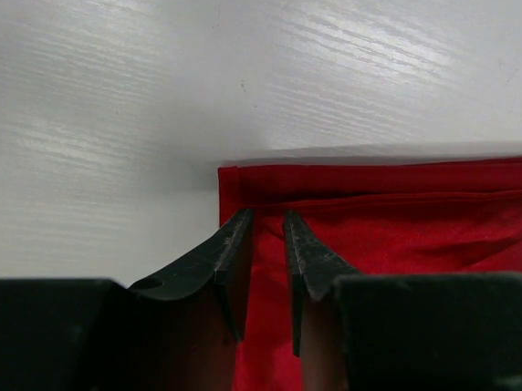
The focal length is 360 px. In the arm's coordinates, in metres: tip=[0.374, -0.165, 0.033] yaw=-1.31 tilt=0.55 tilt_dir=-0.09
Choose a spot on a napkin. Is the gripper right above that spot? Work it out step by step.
Napkin: at (416, 218)
Spot straight below the gripper: (261, 198)
Gap right in the image ≈ 0.082 m
Gap up in the image ≈ -0.021 m
Image right, in the arm's axes = (cos(yaw), sin(yaw)) = (cos(-1.31), sin(-1.31)) = (0.258, -0.966)
Image up, in the arm's axes = (-sin(yaw), cos(yaw)) = (0.966, 0.258)
Move = gap right * image right + gap up * image up = 0.082 * (0.258, -0.966) + (-0.021) * (0.966, 0.258) = (0.001, -0.085) m
Goal = tip + move = (0.374, -0.165) + (0.001, -0.085) = (0.375, -0.250) m
Distance to move = sqrt(0.001^2 + (-0.085)^2) = 0.085 m
Lined up (within 0.02 m)? 0.085 >= 0.02, so no
